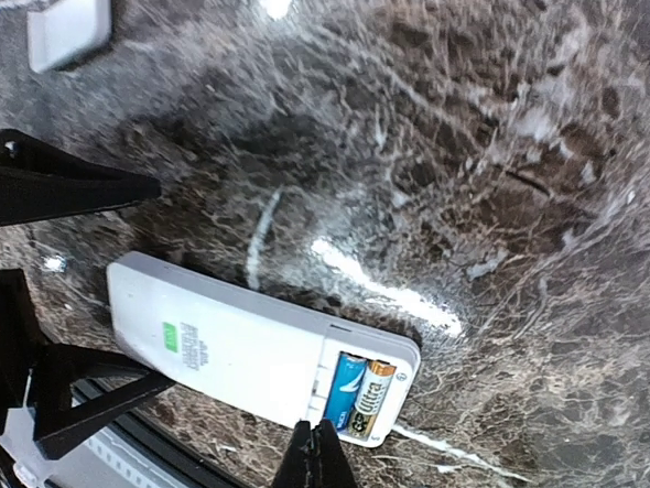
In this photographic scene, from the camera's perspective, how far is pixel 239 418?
181 millimetres

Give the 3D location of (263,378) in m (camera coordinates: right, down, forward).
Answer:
(-0.024, 0.053, 0.142)

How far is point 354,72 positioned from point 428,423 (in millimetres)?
144

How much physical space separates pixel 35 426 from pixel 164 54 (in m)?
0.17

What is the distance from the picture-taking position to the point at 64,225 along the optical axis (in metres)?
0.17

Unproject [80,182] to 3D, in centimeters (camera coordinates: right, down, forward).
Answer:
(-7.9, -2.0, 10.4)

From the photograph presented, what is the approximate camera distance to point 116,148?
0.15 m

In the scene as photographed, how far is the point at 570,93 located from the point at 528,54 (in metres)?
0.02

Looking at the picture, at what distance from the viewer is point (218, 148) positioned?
134mm

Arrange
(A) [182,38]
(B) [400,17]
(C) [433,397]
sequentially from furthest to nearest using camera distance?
(C) [433,397] > (A) [182,38] > (B) [400,17]

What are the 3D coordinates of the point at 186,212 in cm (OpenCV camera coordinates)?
(-5.7, -1.3, 14.7)

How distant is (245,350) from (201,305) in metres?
0.02

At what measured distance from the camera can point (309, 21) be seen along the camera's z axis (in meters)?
0.11

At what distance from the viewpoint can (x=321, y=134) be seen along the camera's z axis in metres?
0.12

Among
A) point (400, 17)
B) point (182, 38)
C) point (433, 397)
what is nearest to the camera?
point (400, 17)

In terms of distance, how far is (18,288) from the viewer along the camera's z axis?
136 mm

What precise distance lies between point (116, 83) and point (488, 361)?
193 millimetres

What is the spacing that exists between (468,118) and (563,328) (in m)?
0.08

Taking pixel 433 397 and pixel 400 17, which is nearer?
pixel 400 17

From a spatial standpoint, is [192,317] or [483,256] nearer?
[483,256]

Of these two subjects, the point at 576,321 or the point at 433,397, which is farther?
the point at 433,397

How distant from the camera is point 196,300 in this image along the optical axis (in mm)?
139

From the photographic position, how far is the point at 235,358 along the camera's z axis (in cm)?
14.3
